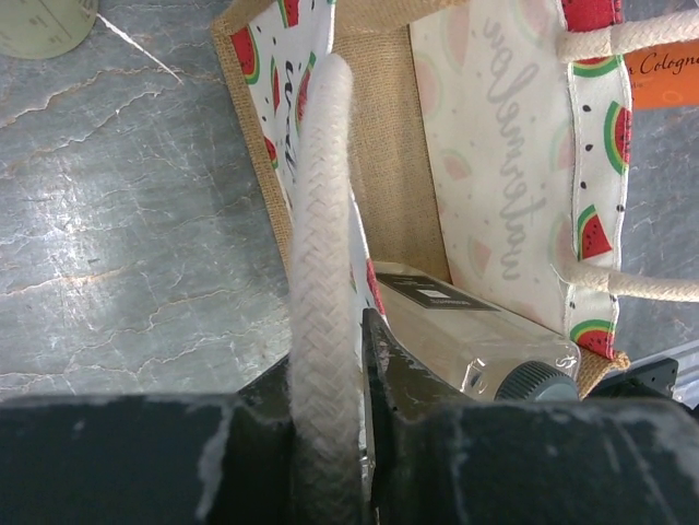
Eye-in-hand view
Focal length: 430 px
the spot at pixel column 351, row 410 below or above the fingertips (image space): below
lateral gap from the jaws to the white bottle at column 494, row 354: right: 6.0 cm
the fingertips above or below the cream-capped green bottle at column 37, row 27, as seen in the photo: below
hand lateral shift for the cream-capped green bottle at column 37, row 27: left: 15.4 cm
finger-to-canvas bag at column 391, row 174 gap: 18.5 cm
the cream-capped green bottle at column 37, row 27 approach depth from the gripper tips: 14.3 cm
